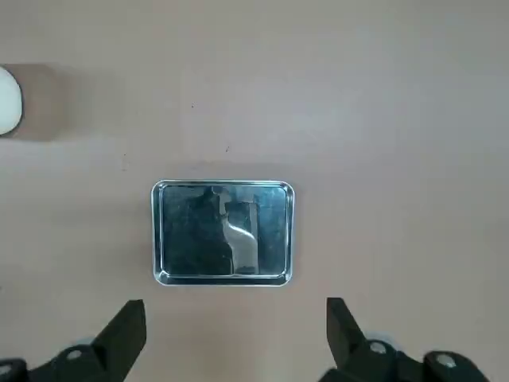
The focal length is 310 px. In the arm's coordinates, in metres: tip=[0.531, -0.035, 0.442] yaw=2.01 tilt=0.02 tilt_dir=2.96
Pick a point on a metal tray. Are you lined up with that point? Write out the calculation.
Metal tray: at (223, 232)
Going straight down, the gripper lands at: (249, 198)
Error right in the image ~ -0.050 m
Error up in the image ~ -0.066 m
Image right, in the arm's axes = (cos(yaw), sin(yaw)) = (cos(2.01), sin(2.01)) = (-0.425, 0.905)
Image up, in the arm's axes = (-sin(yaw), cos(yaw)) = (-0.905, -0.425)
Move = error right * image right + error up * image up = -0.050 * (-0.425, 0.905) + (-0.066) * (-0.905, -0.425) = (0.081, -0.017) m
Target = tip + move = (0.531, -0.035) + (0.081, -0.017) = (0.612, -0.052) m
Distance to move = sqrt(0.081**2 + (-0.017)**2) = 0.083 m
Lined up (within 0.02 m)? 0.083 >= 0.02, so no
